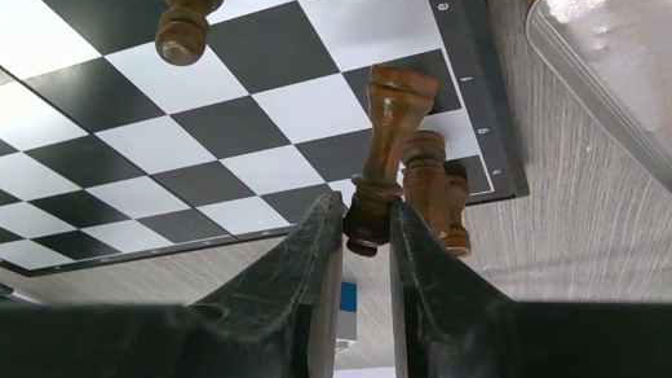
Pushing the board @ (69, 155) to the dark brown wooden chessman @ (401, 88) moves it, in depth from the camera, closer
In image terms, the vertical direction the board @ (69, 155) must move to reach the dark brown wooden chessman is up.
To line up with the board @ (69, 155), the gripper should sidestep left.
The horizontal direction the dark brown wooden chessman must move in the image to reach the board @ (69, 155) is left.
